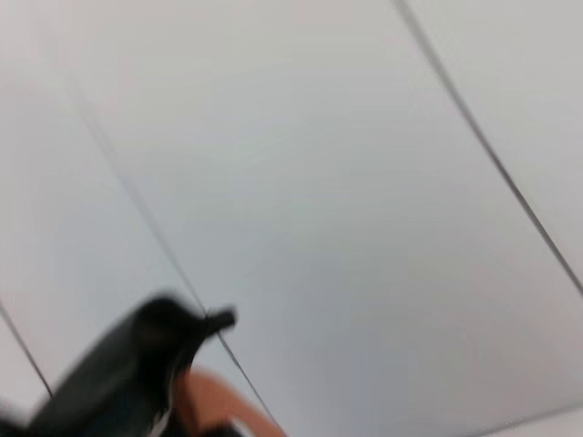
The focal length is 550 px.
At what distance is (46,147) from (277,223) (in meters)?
0.352

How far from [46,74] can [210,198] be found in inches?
11.38

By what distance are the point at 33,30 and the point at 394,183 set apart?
1.686 ft

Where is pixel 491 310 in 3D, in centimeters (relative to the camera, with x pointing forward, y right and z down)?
(51.1, 17.8, 8.4)

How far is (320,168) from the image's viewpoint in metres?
0.558

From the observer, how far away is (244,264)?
24.40 inches

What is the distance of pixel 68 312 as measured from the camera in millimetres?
771

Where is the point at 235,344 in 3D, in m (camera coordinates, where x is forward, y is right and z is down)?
(0.645, -0.073, 0.146)

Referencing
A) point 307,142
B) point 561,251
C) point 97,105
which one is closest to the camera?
point 561,251

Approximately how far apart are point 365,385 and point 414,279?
132 millimetres

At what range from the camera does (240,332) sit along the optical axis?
0.638m

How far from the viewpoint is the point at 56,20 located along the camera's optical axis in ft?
2.268

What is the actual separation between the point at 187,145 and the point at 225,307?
7.56 inches

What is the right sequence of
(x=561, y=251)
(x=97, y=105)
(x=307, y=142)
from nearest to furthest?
(x=561, y=251) < (x=307, y=142) < (x=97, y=105)

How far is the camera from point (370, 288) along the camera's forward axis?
1.830 feet

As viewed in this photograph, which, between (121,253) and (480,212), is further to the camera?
(121,253)

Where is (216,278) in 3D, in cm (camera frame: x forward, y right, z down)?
(64.1, -9.5, 6.8)

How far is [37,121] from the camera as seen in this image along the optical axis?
2.398ft

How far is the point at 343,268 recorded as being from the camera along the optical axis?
1.858 feet

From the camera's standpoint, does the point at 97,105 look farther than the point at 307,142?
Yes

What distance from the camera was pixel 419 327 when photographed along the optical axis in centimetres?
54.3

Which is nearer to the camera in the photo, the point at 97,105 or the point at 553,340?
the point at 553,340

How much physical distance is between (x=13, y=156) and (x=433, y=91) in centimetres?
57.6
